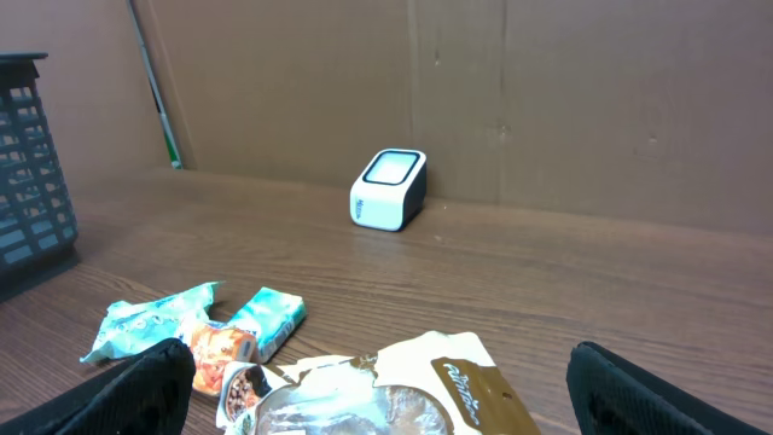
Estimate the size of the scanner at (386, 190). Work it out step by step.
Physical size ≈ 12.0 cm
Endpoints: (350, 190), (426, 190)
Size in the image = 426 - 350 = 76 px
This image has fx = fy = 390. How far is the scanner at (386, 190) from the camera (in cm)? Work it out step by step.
Depth = focal length × physical size / size in the image = 390 × 12.0 / 76 = 61.6 cm
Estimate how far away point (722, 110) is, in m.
0.460
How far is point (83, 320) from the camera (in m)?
0.438
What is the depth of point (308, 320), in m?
0.407
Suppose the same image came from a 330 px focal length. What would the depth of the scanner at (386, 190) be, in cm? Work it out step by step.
Depth = focal length × physical size / size in the image = 330 × 12.0 / 76 = 52.1 cm
